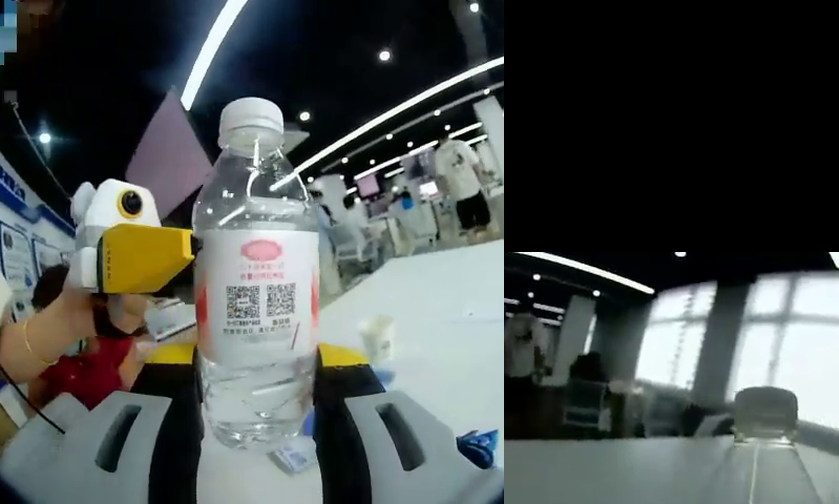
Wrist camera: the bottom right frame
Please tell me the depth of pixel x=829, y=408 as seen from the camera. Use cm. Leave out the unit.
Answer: 200
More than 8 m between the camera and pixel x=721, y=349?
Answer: No
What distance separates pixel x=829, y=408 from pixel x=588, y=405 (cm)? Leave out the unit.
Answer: 262
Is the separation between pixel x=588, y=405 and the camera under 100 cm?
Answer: No
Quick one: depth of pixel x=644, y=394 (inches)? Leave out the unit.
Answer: 136
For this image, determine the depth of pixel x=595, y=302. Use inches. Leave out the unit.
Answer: 213
